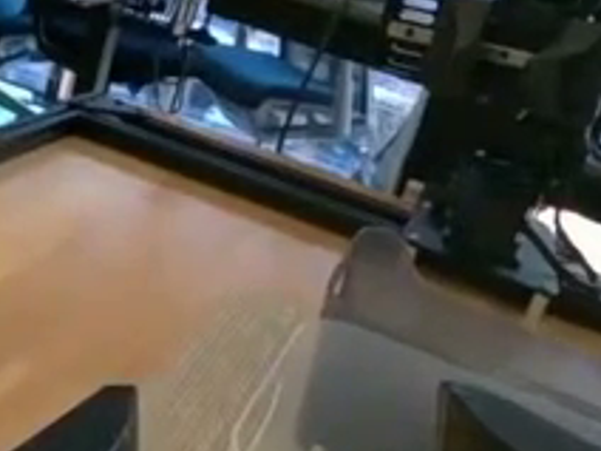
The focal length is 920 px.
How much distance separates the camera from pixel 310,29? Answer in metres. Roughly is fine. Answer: 1.12
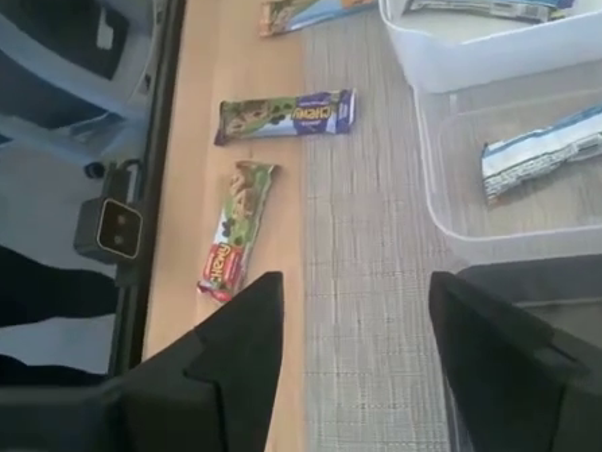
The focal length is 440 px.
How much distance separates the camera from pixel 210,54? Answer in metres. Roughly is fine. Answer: 0.45
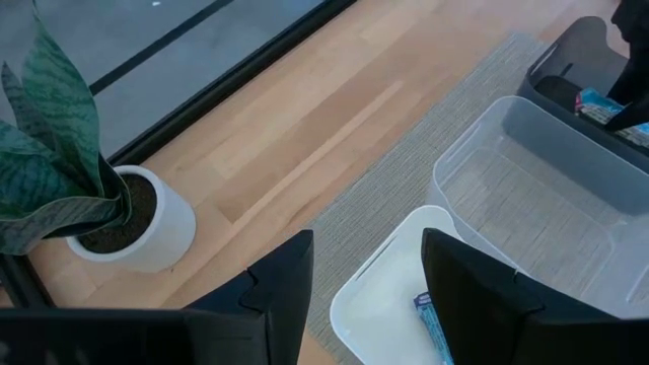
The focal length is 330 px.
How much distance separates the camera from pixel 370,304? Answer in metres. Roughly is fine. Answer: 0.33
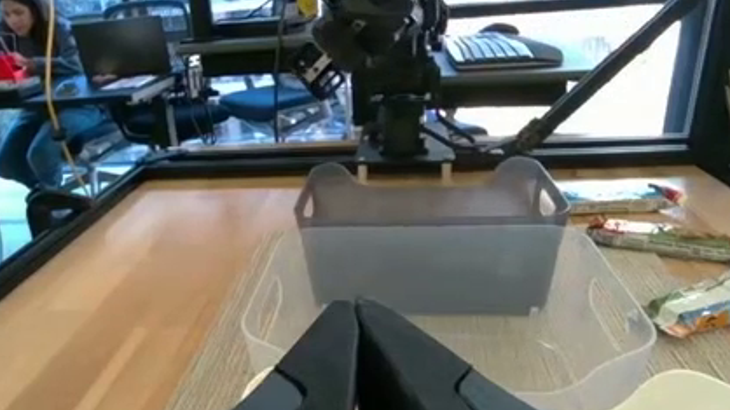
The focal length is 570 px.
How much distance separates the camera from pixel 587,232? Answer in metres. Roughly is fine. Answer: 0.58
